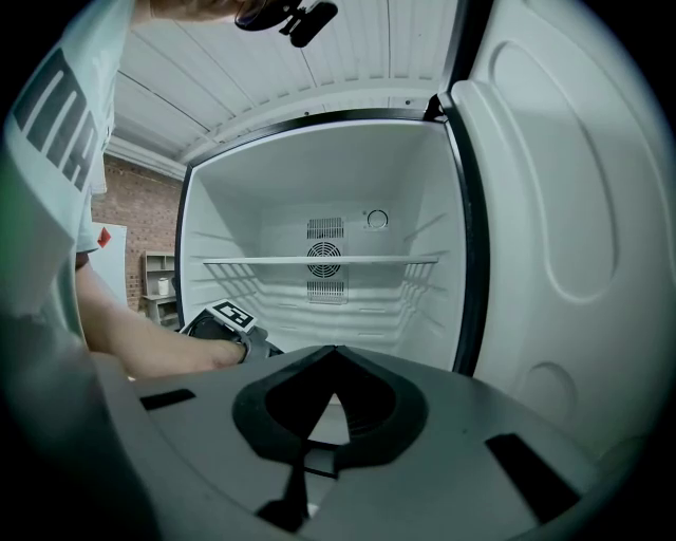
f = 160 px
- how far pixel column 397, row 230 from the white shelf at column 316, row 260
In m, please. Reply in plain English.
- The actual distance between pixel column 397, row 230 and the white shelf at column 316, row 260 is close to 0.224 m.
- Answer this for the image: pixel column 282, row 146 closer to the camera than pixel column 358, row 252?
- yes
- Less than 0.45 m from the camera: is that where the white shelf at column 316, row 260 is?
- yes
